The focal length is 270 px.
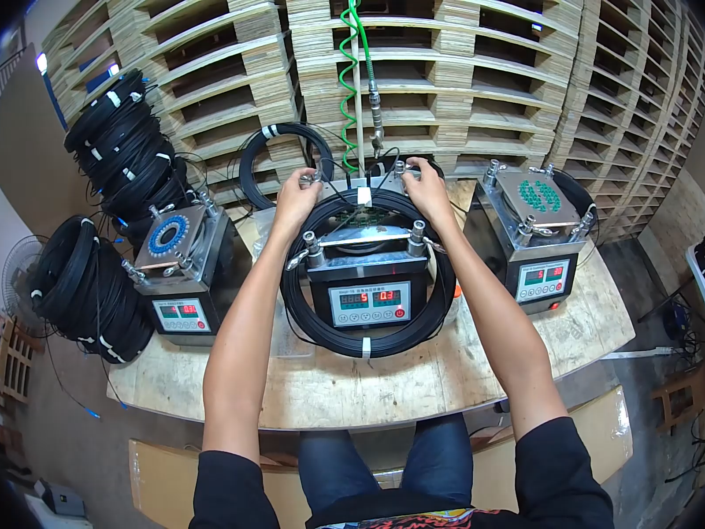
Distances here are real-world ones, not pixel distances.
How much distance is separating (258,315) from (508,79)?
133.7 cm

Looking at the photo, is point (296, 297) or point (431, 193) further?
point (296, 297)

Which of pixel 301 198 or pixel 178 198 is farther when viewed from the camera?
pixel 178 198

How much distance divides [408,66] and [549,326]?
1103 millimetres

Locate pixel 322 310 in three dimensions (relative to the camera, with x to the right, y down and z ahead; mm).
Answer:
(-59, 90, 520)

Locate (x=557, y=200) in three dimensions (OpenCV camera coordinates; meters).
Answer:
(0.444, -0.139, 0.452)

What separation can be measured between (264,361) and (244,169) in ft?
2.372

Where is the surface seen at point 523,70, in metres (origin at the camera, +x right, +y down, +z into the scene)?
(0.594, -0.677, 0.614)

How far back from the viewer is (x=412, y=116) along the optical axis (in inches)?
32.15

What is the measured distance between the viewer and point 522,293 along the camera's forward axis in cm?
50.2

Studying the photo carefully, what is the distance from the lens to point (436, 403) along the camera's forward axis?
1.693 ft

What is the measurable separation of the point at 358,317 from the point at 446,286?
0.180 m

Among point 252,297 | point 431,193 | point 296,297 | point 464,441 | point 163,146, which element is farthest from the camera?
point 163,146

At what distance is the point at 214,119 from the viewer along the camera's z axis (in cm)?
74.0

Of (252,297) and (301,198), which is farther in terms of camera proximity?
(301,198)

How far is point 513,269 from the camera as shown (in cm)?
48.5

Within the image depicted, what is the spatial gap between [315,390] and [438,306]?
1.067 ft

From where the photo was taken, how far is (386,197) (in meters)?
0.425

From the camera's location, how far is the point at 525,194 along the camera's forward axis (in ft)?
1.535

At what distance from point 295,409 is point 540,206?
680mm

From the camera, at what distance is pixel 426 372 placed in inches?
21.96

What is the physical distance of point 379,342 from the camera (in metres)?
0.506

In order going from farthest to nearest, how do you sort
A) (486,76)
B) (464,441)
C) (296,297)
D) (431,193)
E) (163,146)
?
(486,76)
(163,146)
(464,441)
(296,297)
(431,193)
